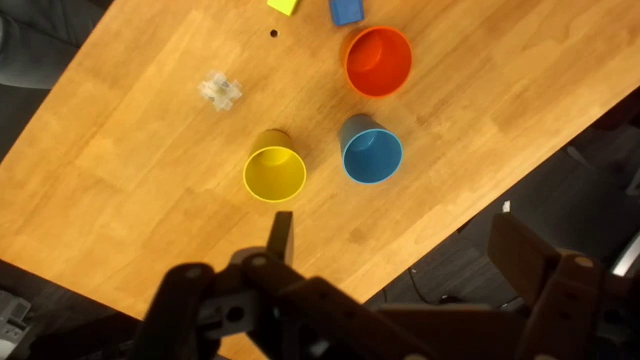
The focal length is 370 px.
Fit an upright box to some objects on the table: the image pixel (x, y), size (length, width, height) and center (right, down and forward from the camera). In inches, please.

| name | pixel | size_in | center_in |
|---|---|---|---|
| red cup | [377, 61] | [3.1, 2.6, 2.7] | [2.5, -5.8, 17.7] |
| blue cup | [371, 153] | [3.2, 3.0, 3.3] | [2.5, -1.9, 19.6] |

